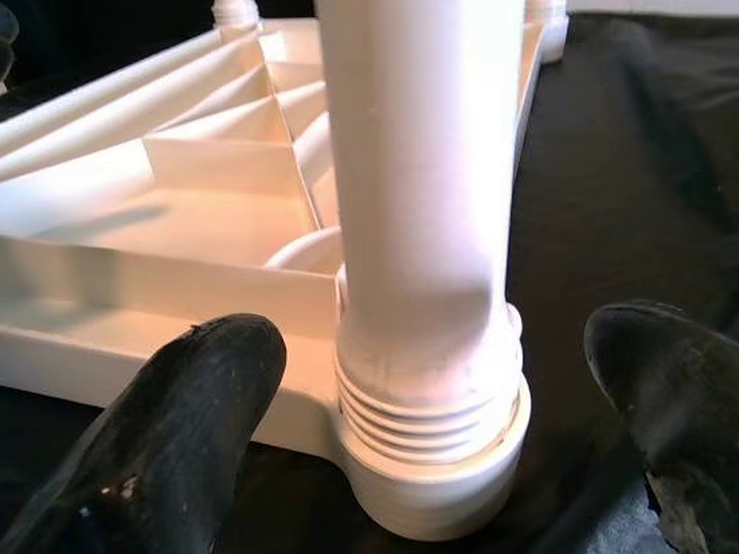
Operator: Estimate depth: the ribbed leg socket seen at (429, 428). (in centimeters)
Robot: 11.3 centimeters
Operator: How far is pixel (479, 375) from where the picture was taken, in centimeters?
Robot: 11.2 centimeters
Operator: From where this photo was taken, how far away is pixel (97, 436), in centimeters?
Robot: 6.6 centimeters
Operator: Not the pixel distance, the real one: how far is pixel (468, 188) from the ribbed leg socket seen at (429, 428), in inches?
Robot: 2.0 inches
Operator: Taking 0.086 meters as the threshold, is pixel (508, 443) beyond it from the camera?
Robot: Yes
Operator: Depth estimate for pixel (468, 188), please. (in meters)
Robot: 0.090 meters
